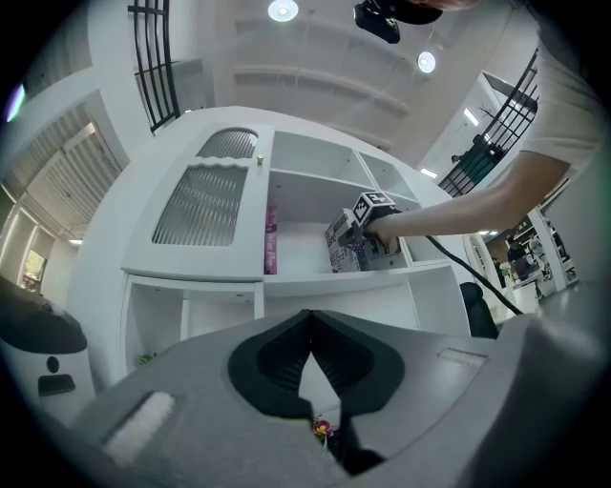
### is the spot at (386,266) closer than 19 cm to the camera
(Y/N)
N.

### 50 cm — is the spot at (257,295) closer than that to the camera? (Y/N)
Y.

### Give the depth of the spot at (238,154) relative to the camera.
37.8 cm.

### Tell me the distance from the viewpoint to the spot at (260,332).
6.8 cm.

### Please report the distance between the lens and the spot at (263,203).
30.9 cm.

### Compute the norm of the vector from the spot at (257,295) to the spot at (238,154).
41.0 cm.

